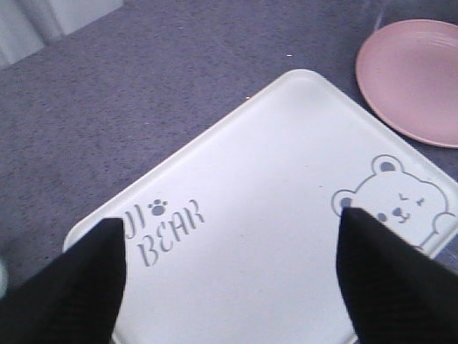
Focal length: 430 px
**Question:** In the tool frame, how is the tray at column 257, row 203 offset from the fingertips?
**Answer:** 37mm right, then 172mm down, then 308mm forward

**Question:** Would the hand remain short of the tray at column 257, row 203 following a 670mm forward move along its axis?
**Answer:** no

